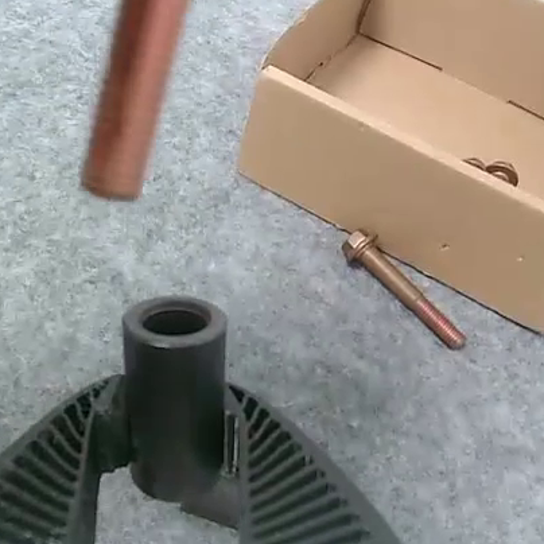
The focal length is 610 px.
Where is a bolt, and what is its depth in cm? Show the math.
Position in the image: (360, 248)
Edges: (349, 236), (461, 348)
Size in pixels = sqrt((461 - 349)^2 + (348 - 236)^2) = 158 px
Actual size ≈ 7.6 cm
Distance = focal length * actual size / size in pixels = 610 * 7.6 / 158 = 29.3 cm
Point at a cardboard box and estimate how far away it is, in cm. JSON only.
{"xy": [422, 69], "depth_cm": 42.3}
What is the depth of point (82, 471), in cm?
9.9
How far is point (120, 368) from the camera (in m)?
0.263
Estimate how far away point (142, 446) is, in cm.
12.2
